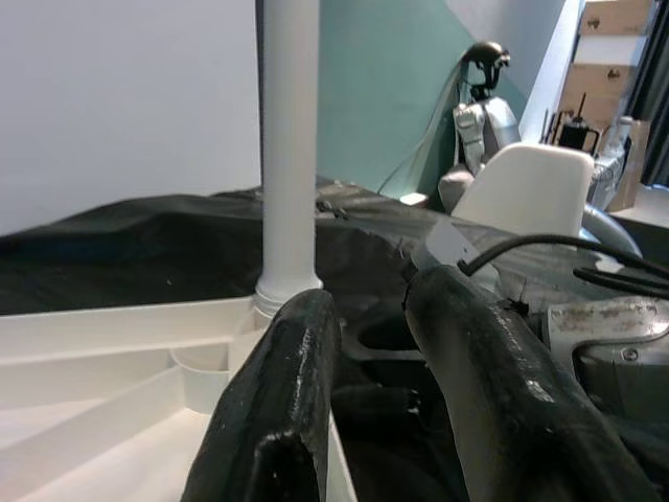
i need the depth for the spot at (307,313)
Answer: roughly 82 millimeters
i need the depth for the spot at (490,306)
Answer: roughly 75 millimeters
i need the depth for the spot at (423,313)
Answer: roughly 92 millimeters
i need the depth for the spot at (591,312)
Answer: roughly 223 millimeters
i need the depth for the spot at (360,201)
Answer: roughly 613 millimeters
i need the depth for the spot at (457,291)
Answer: roughly 83 millimeters
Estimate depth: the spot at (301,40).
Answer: roughly 247 millimeters
